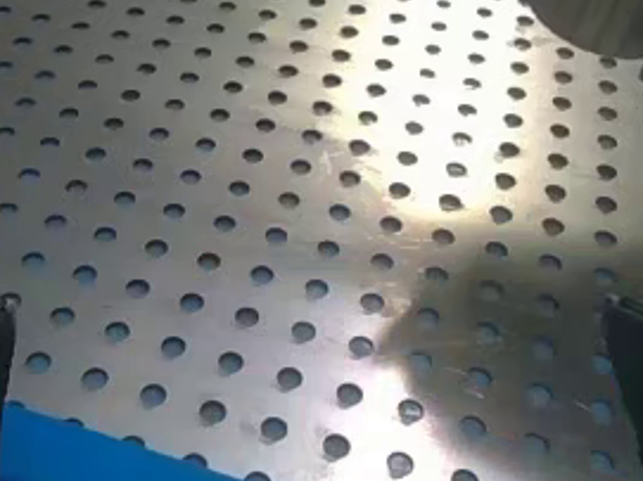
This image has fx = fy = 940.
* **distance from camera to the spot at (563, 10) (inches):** 9
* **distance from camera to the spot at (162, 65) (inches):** 12
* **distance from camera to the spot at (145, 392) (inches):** 9
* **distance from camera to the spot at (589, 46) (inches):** 9
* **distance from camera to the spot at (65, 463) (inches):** 5
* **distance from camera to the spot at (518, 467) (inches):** 9
